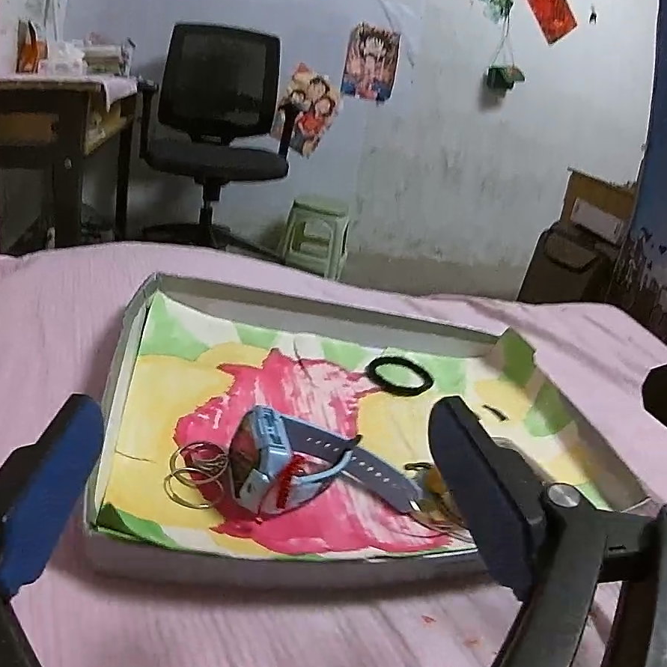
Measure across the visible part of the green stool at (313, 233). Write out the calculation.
Real span ~ 26.1 cm
Opposite edges: (286, 225), (346, 243)
Span in the image = sqrt((346 - 286)**2 + (243 - 225)**2) = 63 px
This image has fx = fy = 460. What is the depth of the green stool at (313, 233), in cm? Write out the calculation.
Distance from the camera = focal length * real span / span in the image = 460 * 26.1 / 63 = 190.6 cm
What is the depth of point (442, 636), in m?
0.15
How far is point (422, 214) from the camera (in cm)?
224.0
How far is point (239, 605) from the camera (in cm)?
15.2
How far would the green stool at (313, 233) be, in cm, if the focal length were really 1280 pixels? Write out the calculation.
Distance from the camera = focal length * real span / span in the image = 1280 * 26.1 / 63 = 530.3 cm
